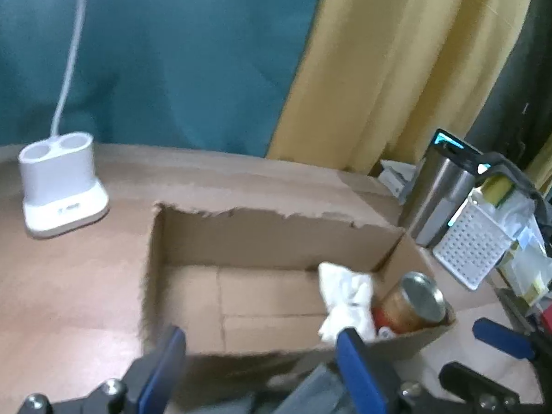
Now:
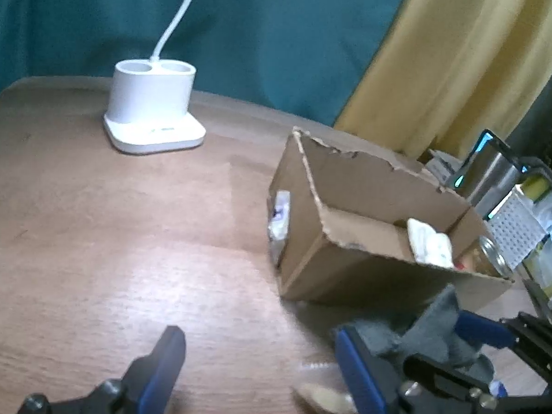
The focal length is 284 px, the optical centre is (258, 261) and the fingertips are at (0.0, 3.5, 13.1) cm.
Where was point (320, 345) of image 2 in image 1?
out of view
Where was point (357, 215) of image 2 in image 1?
[256, 269]
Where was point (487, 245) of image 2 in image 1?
[418, 283]
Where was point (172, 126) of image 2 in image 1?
[77, 202]
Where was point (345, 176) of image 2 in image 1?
[226, 236]
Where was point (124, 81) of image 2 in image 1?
[28, 168]
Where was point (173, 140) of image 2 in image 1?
[78, 218]
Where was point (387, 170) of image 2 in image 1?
[277, 220]
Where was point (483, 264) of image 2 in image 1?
[406, 311]
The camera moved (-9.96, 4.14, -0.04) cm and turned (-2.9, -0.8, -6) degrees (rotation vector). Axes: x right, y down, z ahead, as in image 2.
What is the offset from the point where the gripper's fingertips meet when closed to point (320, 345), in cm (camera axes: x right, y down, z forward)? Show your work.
Same point in image 1: out of view, so can't triangulate
Depth ≈ 17.5 cm
Right of the camera ≈ 4.0 cm
Down from the camera ≈ 5.4 cm
Offset = (right, down, depth) − fingertips = (4.0, 5.4, 17.5) − (0.0, 3.5, 13.1) = (4.0, 1.9, 4.4) cm
Between the fingers? no
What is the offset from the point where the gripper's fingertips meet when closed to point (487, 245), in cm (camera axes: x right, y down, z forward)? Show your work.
Same point in image 1: (418, 283)
Lens distortion: too large to triangulate
Depth ≈ 22.1 cm
Right of the camera ≈ 23.5 cm
Down from the camera ≈ -1.7 cm
Offset = (right, down, depth) − fingertips = (23.5, -1.7, 22.1) − (0.0, 3.5, 13.1) = (23.5, -5.2, 9.0) cm
Between the fingers? no
